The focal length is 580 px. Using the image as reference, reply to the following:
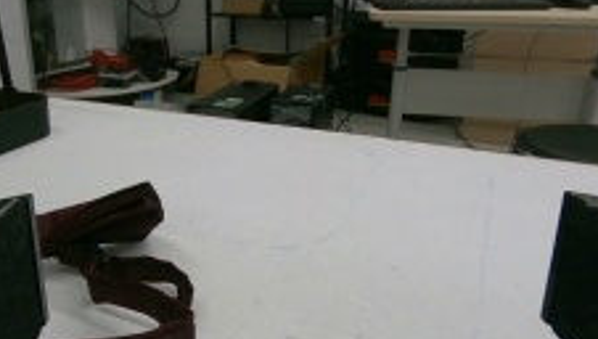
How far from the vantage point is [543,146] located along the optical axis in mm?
1173

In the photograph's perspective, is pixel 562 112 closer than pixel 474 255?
No

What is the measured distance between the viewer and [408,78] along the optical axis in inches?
73.91

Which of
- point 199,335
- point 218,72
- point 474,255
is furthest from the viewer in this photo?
point 218,72

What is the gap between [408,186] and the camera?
0.363m

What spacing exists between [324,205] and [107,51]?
2791 millimetres

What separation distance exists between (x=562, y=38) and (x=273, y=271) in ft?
7.839

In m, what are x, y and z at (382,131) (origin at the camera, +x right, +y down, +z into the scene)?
(0.370, -0.171, 2.701)

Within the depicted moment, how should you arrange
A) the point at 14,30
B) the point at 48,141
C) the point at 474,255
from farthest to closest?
1. the point at 14,30
2. the point at 48,141
3. the point at 474,255

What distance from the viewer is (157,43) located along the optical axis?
3195 millimetres

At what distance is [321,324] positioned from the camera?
0.735 feet

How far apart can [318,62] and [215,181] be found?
8.337 ft

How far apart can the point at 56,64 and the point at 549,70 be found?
226.2 cm

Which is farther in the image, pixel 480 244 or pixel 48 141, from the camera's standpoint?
pixel 48 141

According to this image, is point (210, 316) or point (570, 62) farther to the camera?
point (570, 62)

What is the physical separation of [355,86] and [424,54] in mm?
364

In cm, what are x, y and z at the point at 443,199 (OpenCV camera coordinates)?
(8.3, 1.8, 34.7)

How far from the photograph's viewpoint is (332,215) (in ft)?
1.049

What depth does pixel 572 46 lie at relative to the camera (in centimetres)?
234.8

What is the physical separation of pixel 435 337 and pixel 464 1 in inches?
55.76

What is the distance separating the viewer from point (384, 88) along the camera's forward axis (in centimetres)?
289.1

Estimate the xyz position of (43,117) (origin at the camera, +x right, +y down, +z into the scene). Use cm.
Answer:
(-19.5, -4.0, 42.0)

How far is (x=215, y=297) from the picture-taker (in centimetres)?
23.7
